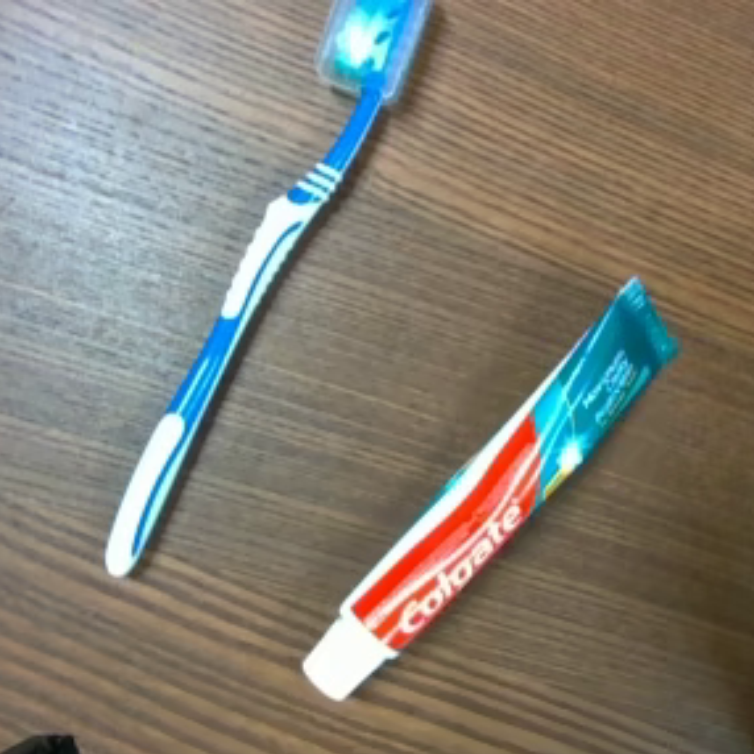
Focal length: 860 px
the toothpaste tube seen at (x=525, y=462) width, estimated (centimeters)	2.2
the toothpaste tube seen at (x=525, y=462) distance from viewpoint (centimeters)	23.6
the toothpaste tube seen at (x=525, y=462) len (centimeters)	14.2
